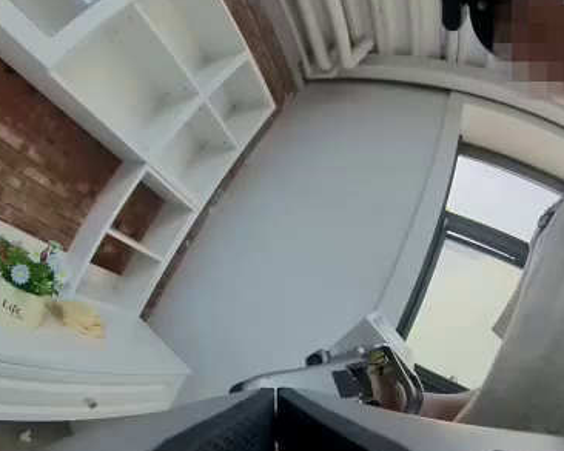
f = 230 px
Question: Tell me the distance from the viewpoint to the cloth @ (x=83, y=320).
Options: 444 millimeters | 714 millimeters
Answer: 444 millimeters

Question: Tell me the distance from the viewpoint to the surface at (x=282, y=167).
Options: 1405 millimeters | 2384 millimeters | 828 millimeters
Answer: 1405 millimeters

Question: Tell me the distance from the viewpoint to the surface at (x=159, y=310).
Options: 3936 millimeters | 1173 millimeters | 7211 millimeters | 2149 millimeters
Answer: 1173 millimeters

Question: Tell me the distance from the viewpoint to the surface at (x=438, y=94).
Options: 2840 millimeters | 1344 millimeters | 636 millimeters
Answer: 1344 millimeters

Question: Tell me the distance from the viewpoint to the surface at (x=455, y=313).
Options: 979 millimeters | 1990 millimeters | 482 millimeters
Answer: 979 millimeters

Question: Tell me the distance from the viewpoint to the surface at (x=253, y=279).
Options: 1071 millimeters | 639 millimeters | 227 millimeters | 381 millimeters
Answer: 1071 millimeters

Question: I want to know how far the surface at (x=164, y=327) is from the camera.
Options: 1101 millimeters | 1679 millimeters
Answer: 1101 millimeters

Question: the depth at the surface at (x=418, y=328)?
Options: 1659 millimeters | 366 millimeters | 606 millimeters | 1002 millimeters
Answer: 1002 millimeters

